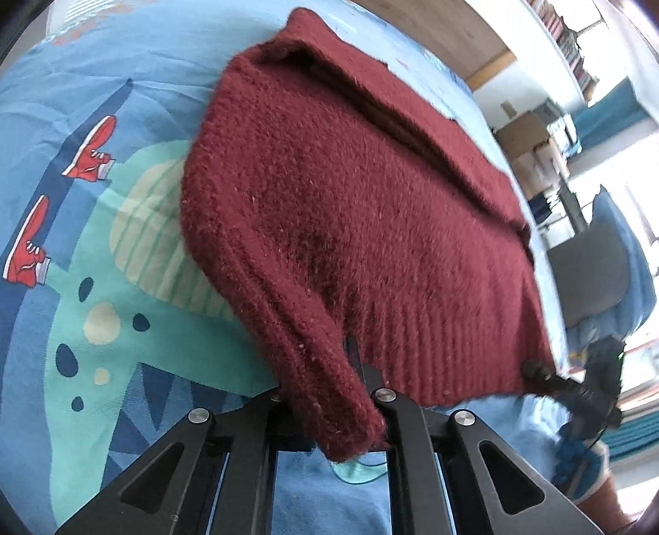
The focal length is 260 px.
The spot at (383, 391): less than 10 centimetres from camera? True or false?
true

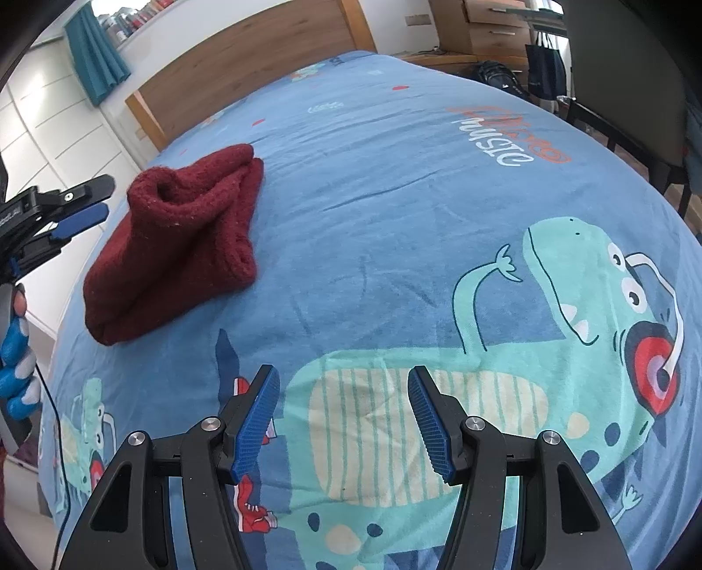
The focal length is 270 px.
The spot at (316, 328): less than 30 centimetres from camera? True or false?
true

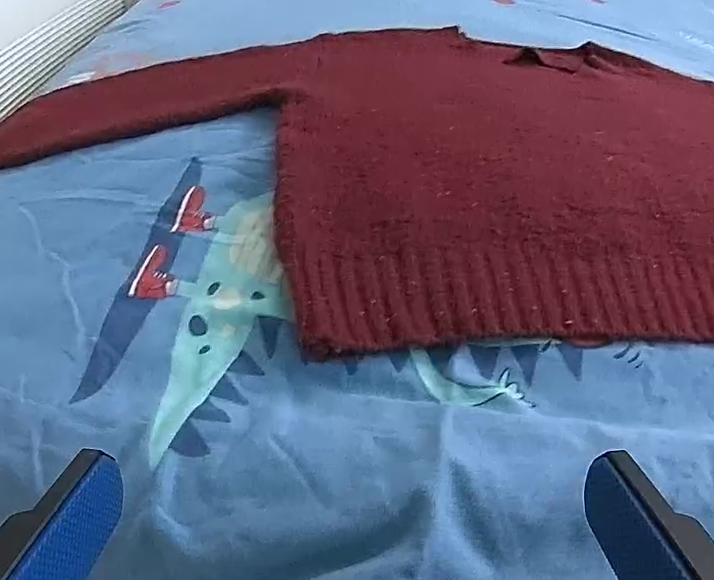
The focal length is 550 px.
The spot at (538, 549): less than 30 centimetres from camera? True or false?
true

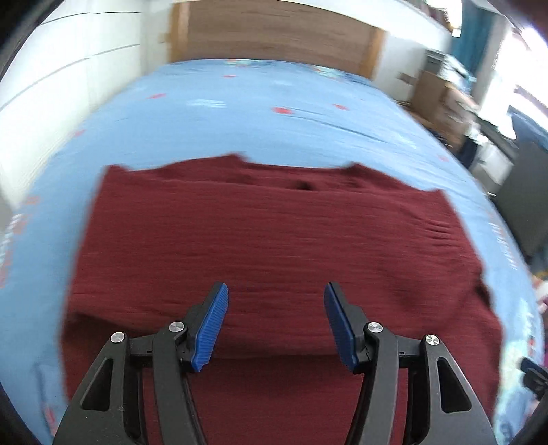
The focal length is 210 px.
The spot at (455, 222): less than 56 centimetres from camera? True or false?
true

